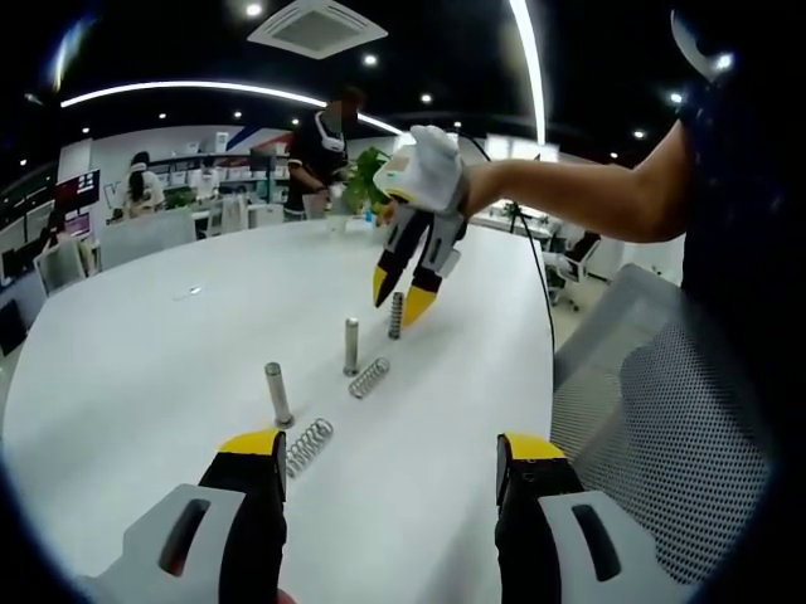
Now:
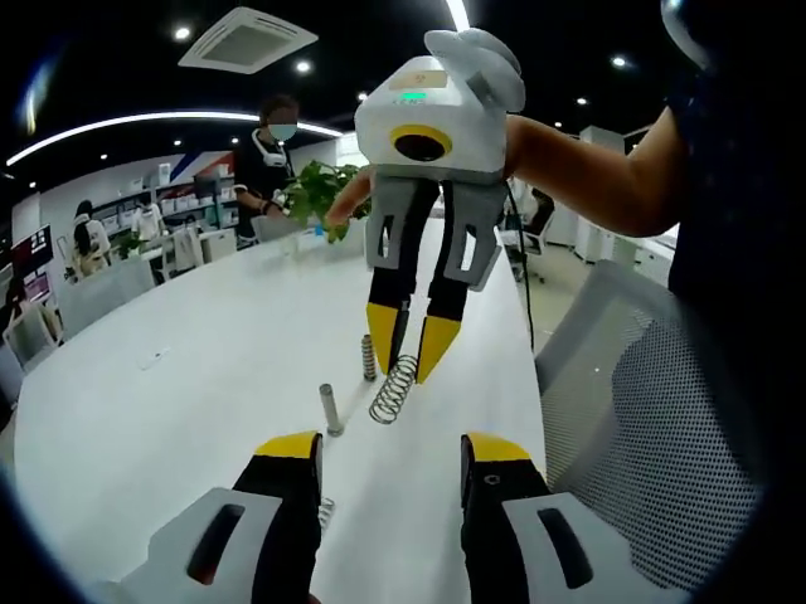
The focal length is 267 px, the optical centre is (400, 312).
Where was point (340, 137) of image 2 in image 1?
[400, 135]
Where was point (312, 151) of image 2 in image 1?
[371, 143]
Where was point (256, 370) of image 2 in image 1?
[285, 314]
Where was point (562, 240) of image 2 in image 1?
[603, 273]
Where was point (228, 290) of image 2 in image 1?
[271, 251]
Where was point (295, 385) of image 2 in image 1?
[319, 331]
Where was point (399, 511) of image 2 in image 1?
[393, 456]
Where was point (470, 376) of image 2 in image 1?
[489, 355]
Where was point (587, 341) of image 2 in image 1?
[606, 340]
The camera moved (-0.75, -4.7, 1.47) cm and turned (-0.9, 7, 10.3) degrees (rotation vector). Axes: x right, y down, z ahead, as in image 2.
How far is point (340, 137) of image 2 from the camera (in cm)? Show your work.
In image 1: (400, 135)
Lens distortion: too large to triangulate
Depth: about 443.3 cm
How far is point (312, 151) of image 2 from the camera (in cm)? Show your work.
In image 1: (371, 143)
Lens distortion: too large to triangulate
Depth: about 455.5 cm
